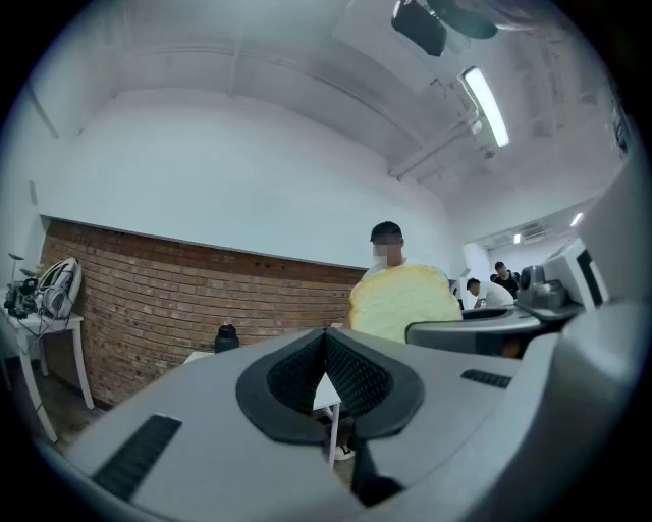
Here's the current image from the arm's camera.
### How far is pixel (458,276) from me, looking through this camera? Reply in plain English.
From the viewpoint of this photo, pixel (458,276) is 2.463 m away.

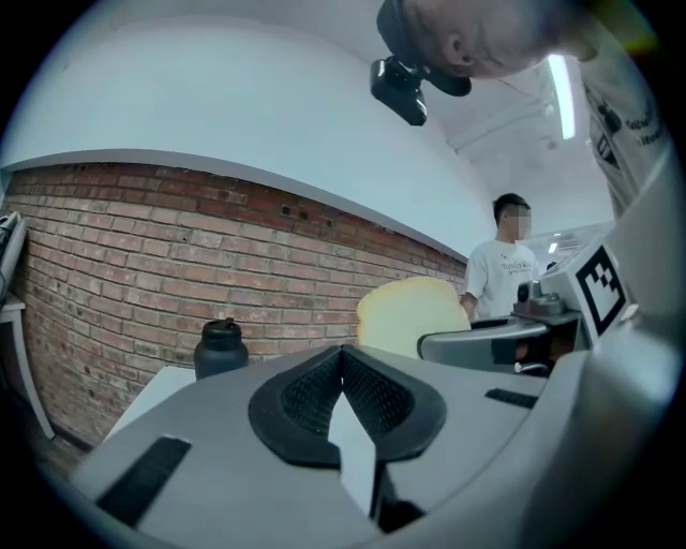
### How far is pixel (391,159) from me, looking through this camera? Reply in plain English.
From the viewpoint of this photo, pixel (391,159) is 0.739 m away.

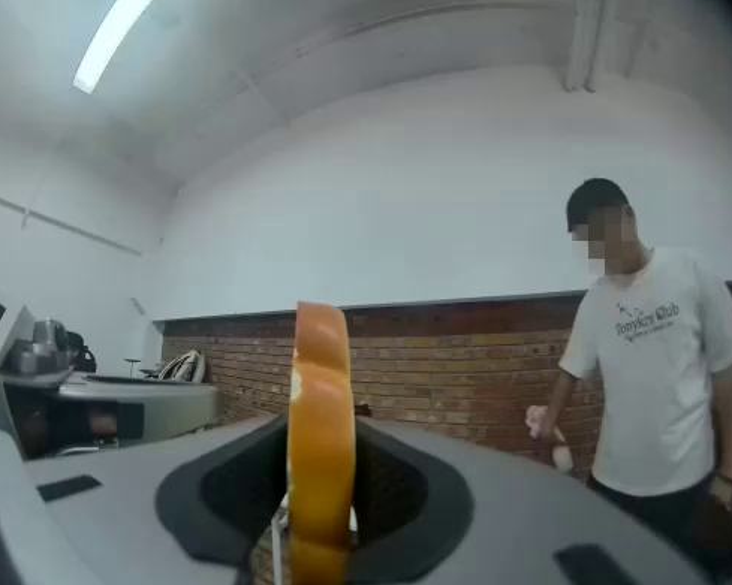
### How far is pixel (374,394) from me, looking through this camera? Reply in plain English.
From the viewpoint of this photo, pixel (374,394) is 1.055 m away.

